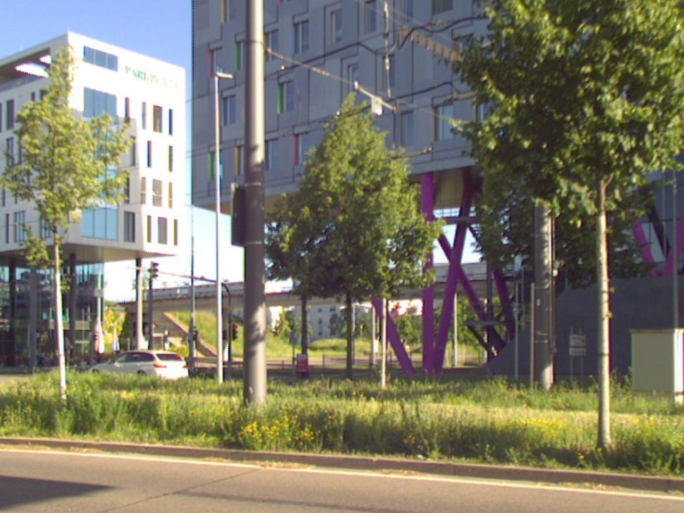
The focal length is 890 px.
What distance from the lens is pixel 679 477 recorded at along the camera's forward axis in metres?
8.02

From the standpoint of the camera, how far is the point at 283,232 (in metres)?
46.1

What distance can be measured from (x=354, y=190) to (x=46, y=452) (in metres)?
32.8

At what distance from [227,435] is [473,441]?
3251 mm

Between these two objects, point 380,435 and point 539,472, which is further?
point 380,435

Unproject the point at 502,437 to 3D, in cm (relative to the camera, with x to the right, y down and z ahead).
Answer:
(174, 194, 983)

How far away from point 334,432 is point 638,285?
39.0 m

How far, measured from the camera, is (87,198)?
16461mm

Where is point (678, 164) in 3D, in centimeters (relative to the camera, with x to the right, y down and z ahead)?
(377, -99, 1054)

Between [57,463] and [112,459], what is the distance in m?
0.66

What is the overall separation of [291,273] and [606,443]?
32.6 m

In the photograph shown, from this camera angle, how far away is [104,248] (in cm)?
7870

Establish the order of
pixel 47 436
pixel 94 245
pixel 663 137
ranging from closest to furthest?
pixel 663 137
pixel 47 436
pixel 94 245

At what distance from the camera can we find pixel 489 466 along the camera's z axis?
8821 mm

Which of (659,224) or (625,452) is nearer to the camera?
(625,452)

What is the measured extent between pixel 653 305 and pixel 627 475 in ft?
131

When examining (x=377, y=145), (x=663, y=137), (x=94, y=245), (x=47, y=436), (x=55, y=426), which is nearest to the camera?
(x=663, y=137)

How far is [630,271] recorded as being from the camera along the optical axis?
1515 inches

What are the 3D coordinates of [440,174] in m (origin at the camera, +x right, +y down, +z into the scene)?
(5.69, -4.66, 53.91)

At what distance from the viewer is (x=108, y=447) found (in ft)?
35.9

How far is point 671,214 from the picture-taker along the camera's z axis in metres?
47.8

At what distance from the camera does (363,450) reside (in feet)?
32.6

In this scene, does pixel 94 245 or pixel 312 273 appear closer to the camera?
pixel 312 273
